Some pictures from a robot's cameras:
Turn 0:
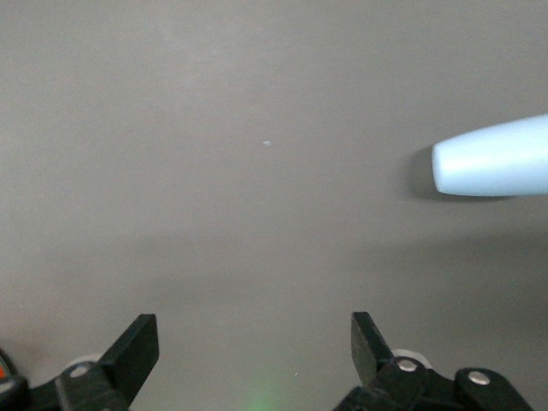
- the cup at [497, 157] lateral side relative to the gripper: right
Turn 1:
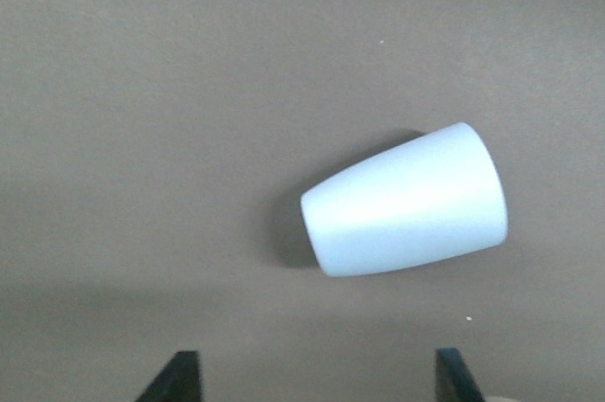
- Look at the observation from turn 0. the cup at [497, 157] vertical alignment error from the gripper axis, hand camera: up 3.9 inches
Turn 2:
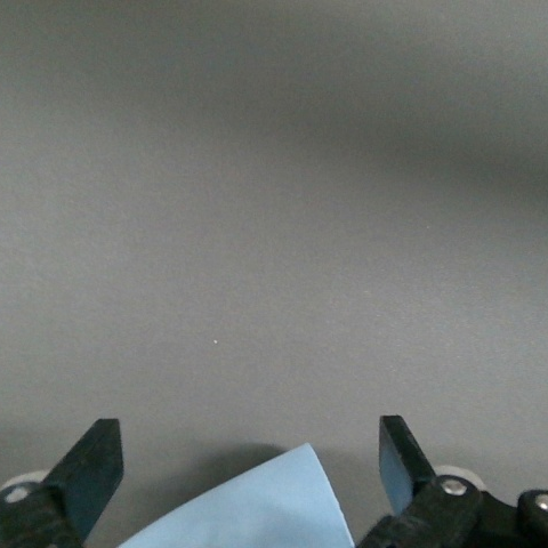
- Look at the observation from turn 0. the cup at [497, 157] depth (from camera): 12.3 inches
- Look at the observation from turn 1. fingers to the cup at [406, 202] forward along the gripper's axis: 3.2 inches
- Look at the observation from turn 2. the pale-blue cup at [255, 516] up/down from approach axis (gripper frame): down 1.3 inches
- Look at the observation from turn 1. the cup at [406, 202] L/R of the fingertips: right
